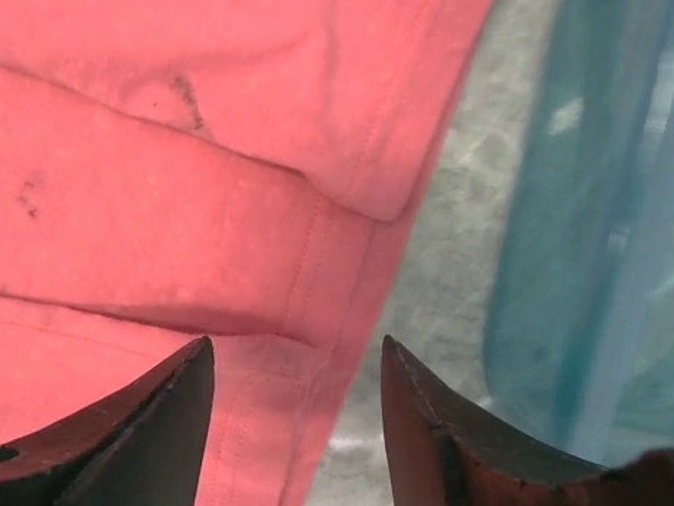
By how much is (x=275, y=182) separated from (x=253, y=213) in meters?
0.012

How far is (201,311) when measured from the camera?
0.183 m

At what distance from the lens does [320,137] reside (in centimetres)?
17.3

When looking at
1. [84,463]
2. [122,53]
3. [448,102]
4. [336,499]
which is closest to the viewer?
[84,463]

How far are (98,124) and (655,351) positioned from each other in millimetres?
234

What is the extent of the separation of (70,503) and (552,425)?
0.210 m

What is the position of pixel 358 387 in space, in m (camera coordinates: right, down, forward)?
(0.008, 0.049, 0.207)

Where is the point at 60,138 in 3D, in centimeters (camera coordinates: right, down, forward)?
(-7.9, -3.2, 16.0)

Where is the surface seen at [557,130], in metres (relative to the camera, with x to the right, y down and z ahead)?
(0.078, -0.043, 0.207)

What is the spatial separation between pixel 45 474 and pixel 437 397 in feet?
0.213

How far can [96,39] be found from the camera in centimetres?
15.6

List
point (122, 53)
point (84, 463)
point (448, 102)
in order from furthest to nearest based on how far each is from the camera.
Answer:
point (448, 102)
point (122, 53)
point (84, 463)

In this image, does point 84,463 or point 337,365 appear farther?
point 337,365

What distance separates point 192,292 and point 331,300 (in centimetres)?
4.7

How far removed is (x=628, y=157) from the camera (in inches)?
8.63

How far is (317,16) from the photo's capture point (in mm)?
175

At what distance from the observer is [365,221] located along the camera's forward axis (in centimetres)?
19.2

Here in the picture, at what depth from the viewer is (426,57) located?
18.3cm

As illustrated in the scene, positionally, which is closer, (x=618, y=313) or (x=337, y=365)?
(x=337, y=365)

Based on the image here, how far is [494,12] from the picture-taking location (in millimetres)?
193

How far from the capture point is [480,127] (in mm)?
200

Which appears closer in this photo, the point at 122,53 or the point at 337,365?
the point at 122,53

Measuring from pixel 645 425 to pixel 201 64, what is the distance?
0.235 meters
